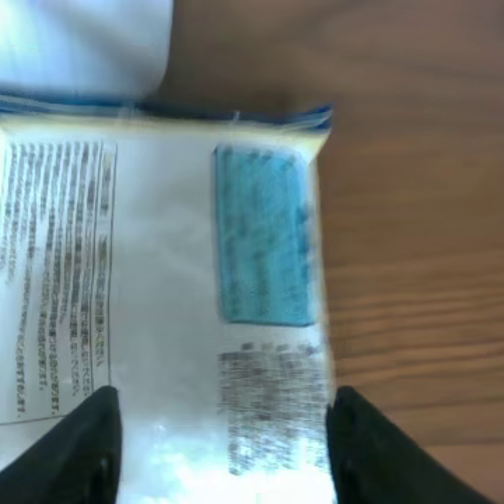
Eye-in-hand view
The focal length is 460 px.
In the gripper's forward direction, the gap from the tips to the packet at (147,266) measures 5 cm.
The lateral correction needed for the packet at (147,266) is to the left.
